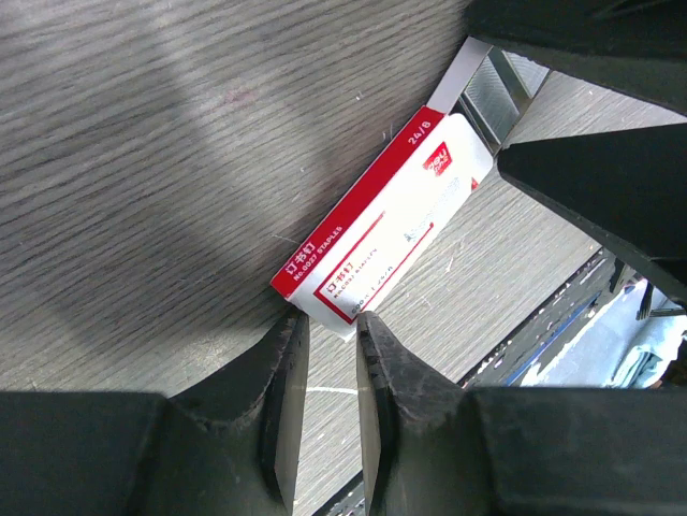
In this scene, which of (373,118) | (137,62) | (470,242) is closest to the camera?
(137,62)

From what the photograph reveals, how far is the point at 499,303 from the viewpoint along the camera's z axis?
0.879 feet

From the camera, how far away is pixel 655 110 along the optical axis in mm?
274

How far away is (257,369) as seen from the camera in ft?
0.30

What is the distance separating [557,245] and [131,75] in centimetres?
26.5

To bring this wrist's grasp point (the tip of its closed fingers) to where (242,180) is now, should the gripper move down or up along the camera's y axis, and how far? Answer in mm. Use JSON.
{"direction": "up", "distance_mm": 37}

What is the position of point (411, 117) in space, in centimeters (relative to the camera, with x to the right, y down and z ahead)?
(2.0, -4.1, 13.8)

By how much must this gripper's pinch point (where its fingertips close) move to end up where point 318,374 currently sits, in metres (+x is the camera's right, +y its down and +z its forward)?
(-0.004, 0.026, 0.027)

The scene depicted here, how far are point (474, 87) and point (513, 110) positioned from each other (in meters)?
0.03

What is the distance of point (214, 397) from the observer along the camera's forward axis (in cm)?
7.6

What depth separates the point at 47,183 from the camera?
82mm

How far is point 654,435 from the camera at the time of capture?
3.3 centimetres

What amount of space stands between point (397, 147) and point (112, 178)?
77mm

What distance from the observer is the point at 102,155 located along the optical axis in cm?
8.6

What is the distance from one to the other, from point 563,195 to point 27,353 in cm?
16.1

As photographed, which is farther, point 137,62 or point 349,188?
point 349,188

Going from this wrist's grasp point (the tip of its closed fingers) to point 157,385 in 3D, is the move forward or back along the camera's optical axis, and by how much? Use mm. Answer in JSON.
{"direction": "back", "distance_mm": 25}

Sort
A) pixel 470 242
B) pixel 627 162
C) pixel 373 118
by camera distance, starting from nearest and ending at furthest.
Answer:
pixel 373 118, pixel 627 162, pixel 470 242

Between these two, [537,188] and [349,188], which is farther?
[537,188]

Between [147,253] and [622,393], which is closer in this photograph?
[622,393]

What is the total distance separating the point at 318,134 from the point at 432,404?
7.4 cm

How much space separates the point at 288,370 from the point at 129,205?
1.85 inches

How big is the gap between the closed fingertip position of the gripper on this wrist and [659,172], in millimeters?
117

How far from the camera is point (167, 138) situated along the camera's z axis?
9.3 cm

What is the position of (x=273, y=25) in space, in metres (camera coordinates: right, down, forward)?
(-0.015, -0.048, 0.096)

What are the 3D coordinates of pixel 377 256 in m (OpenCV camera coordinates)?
(0.010, 0.000, 0.139)

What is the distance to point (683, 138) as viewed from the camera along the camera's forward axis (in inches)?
6.02
